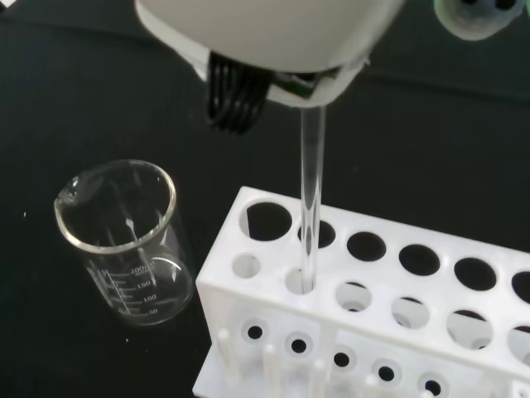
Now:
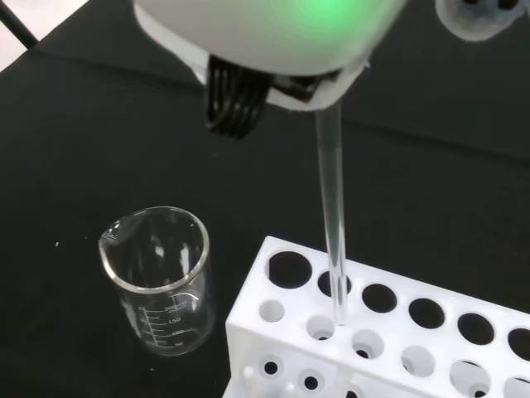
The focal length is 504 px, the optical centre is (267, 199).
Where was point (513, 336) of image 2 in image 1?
[518, 279]
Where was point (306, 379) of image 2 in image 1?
[293, 341]
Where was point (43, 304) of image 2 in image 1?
[9, 278]
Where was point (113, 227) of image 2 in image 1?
[71, 185]
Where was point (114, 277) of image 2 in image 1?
[72, 238]
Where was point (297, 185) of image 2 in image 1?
[281, 140]
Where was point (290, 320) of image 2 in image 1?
[267, 275]
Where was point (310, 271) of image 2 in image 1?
[289, 222]
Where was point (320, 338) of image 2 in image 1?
[300, 293]
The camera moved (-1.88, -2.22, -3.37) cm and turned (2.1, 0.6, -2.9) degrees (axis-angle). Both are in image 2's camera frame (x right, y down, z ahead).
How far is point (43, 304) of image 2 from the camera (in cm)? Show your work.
Same point in image 1: (9, 278)
Lens distortion: small
With the camera's turn undone = (9, 278) rotated by (-2.1, -0.6, 2.9) degrees = (-3, 284)
Disparity in x = -3 - 43 = -46 px
Pixels from centre = -3 - 267 = -270 px
Depth = (focal length * move right - pixels from centre * move ahead) / disparity = (504 * (-1.88) - (-270) * (-3.37)) / (-46) = (-947.52 - 909.9) / (-46) = -1857.42 / (-46) = 40.4 cm
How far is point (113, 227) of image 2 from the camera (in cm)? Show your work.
Same point in image 1: (71, 185)
Lens distortion: small
With the camera's turn undone = (71, 185) rotated by (-2.1, -0.6, 2.9) degrees = (66, 193)
Disparity in x = 66 - 113 = -47 px
Pixels from centre = 66 - 267 = -201 px
Depth = (focal length * move right - pixels from centre * move ahead) / disparity = (504 * (-1.88) - (-201) * (-3.37)) / (-47) = (-947.52 - 677.37) / (-47) = -1624.89 / (-47) = 34.6 cm
